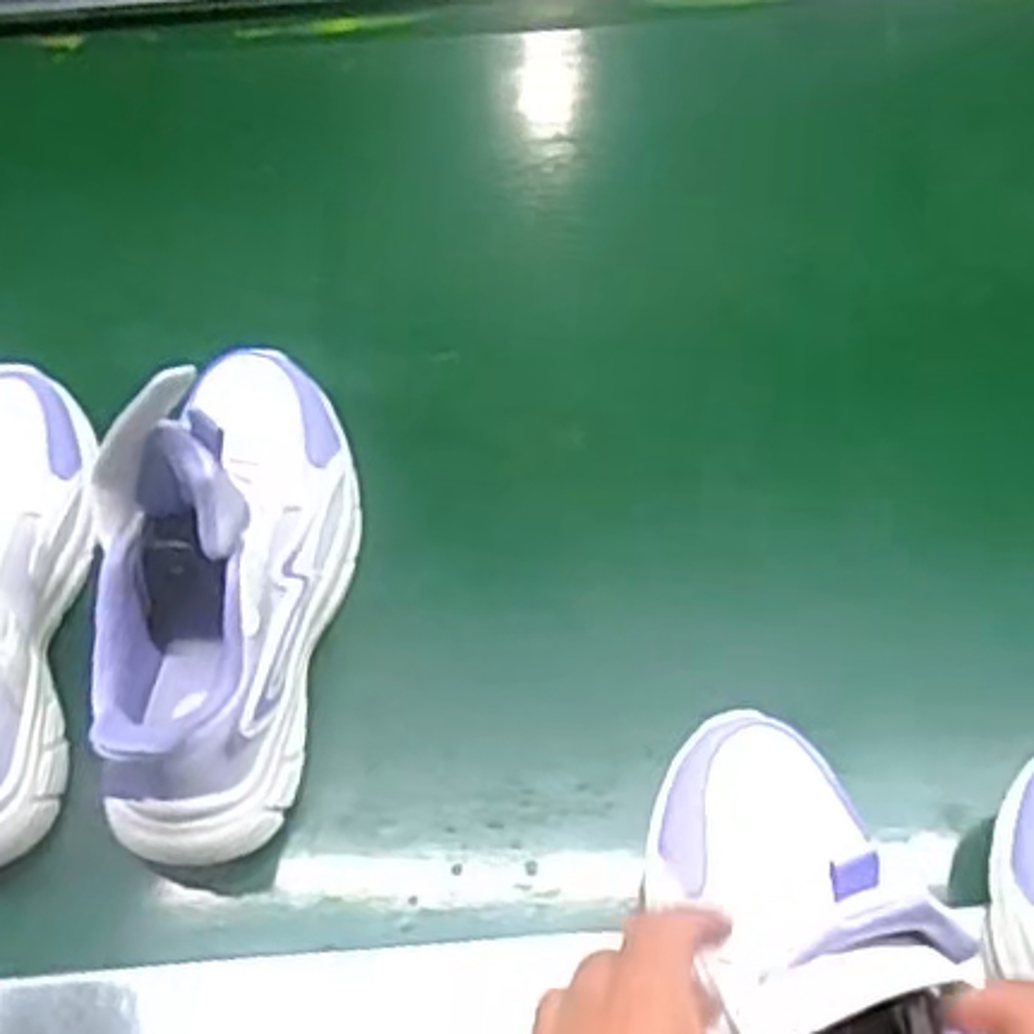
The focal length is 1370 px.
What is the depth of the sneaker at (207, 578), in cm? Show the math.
Edges: (233, 349), (217, 865)
Actual span across the view ≈ 22.7 cm
Apparent span = √((233 − 217)² + (865 − 349)²) = 516 px
Depth = focal length × actual span ÷ apparent span = 1370 × 22.7 ÷ 516 = 60.3 cm
